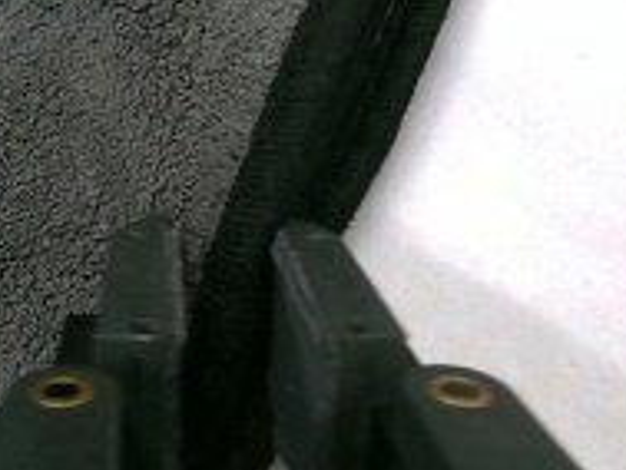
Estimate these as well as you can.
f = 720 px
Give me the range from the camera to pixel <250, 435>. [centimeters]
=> Its depth is about 9.2 centimeters.
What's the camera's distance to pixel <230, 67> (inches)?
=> Pixel <230, 67> sits about 4.7 inches away.
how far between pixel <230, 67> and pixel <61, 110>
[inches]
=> Estimated: 1.2 inches.
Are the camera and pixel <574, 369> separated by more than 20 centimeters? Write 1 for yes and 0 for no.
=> 0
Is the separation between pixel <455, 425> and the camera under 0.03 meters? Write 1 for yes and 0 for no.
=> 0
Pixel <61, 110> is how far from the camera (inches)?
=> The camera is 4.8 inches from pixel <61, 110>.
